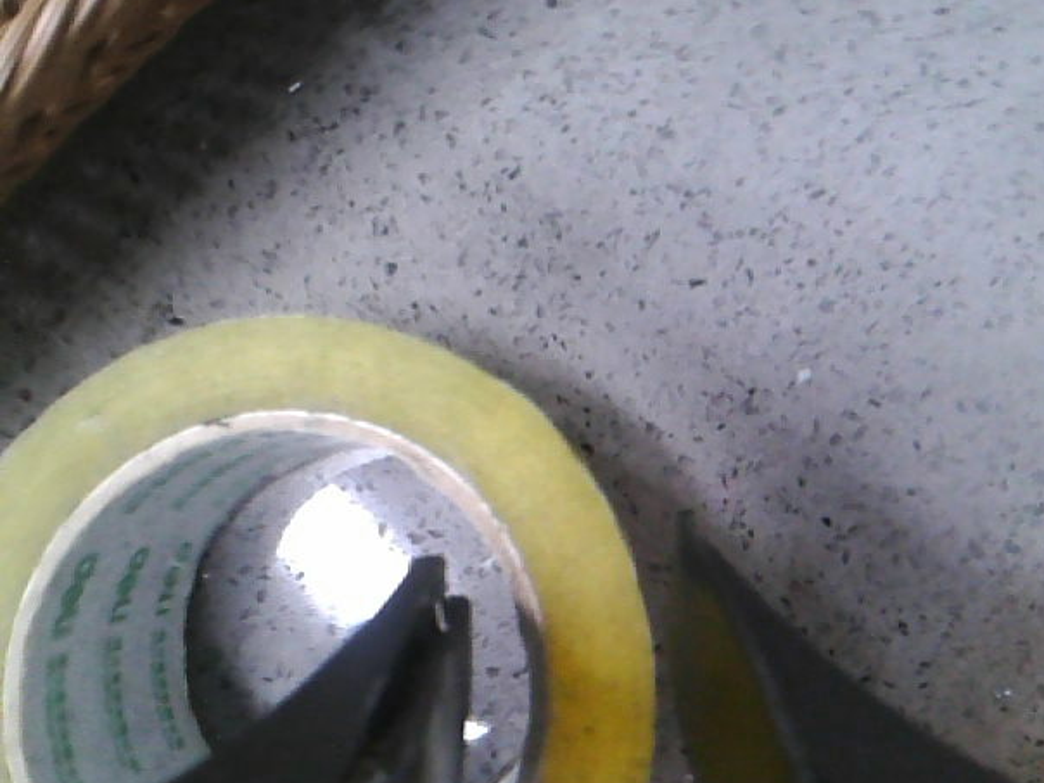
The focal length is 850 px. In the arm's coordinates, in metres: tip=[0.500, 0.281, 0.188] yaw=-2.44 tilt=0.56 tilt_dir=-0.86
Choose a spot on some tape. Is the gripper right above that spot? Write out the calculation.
Tape: at (121, 479)
Going straight down, the gripper lands at: (569, 610)
Error right in the picture ≈ -0.068 m
Error up in the picture ≈ 0.021 m
Picture right, in the arm's axes = (cos(yaw), sin(yaw)) = (cos(-2.44), sin(-2.44)) = (-0.764, -0.645)
Picture up, in the arm's axes = (-sin(yaw), cos(yaw)) = (0.645, -0.764)
Move = error right * picture right + error up * picture up = -0.068 * (-0.764, -0.645) + 0.021 * (0.645, -0.764) = (0.065, 0.028) m
New position = tip + move = (0.500, 0.281) + (0.065, 0.028) = (0.565, 0.309) m
Length of the move = sqrt(0.065^2 + 0.028^2) = 0.071 m
Lined up (within 0.02 m)? 0.071 >= 0.02, so no
